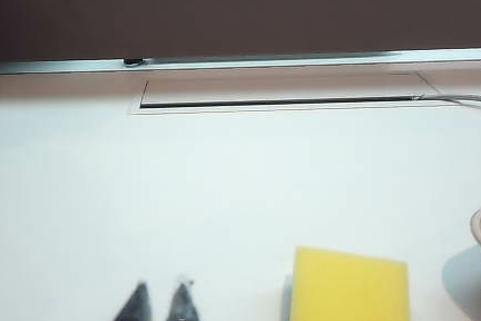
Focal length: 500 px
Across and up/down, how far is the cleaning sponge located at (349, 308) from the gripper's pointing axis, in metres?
The in-plane displacement from the gripper axis to the cleaning sponge located at (349, 308) amounts to 0.081 metres right and 0.149 metres down.

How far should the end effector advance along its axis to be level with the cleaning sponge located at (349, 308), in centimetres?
The cleaning sponge located at (349, 308) is 12.1 centimetres ahead.

